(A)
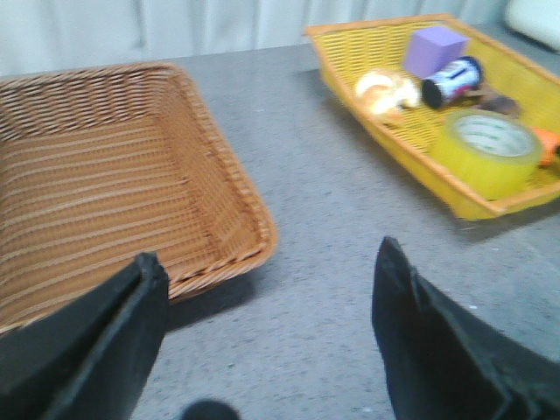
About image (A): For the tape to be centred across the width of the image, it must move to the left.
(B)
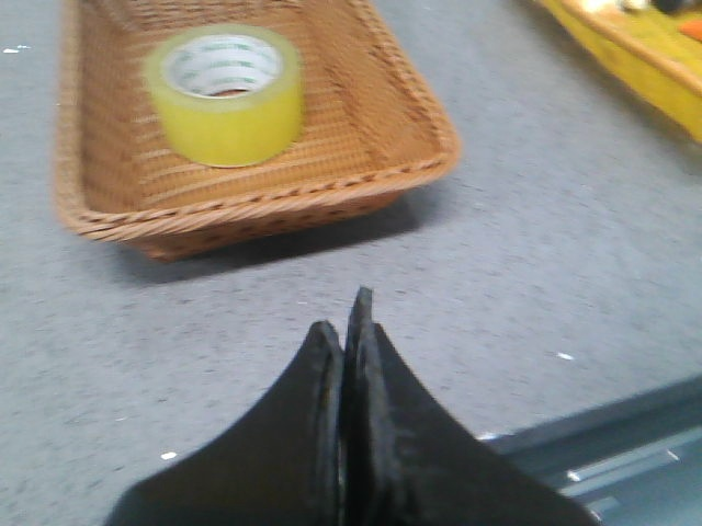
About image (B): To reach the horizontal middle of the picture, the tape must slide right.
